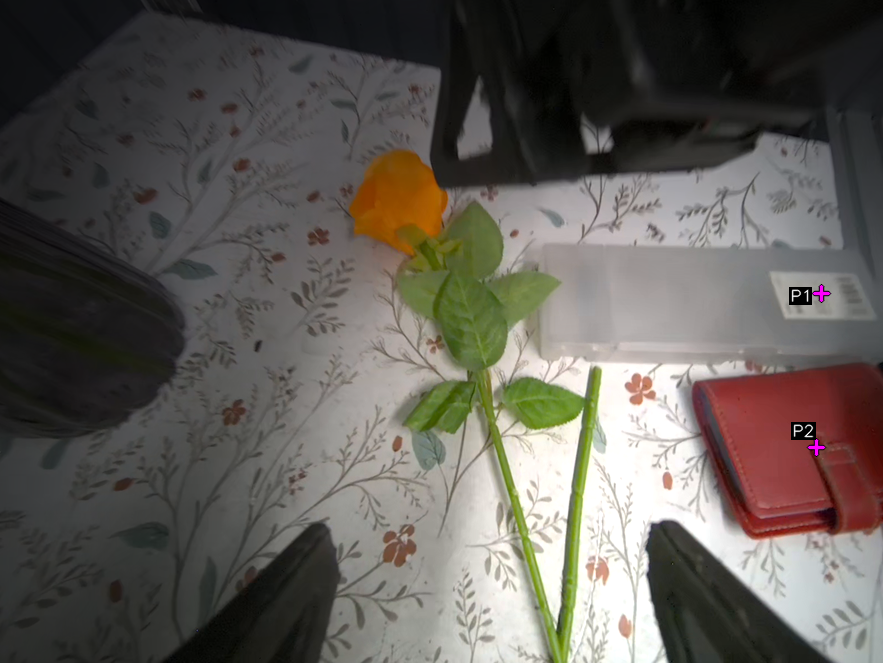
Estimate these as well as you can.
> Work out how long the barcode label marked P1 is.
5.3cm
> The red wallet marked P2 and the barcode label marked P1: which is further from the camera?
the barcode label
